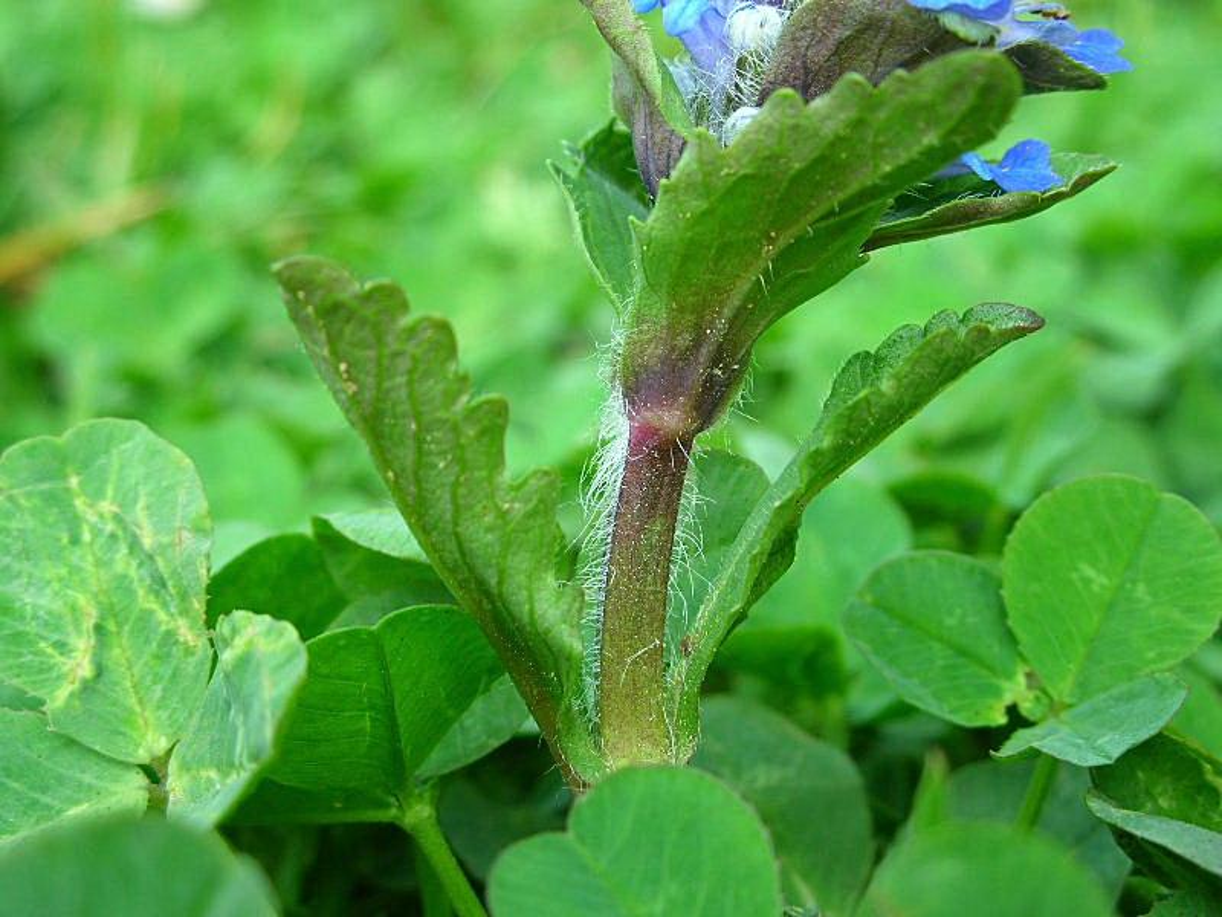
the upper leaf pair at <784, 219> range from camera (millimeters) ... 117
the plant stem at <639, 599> aperture needed (millimeters) ... 4
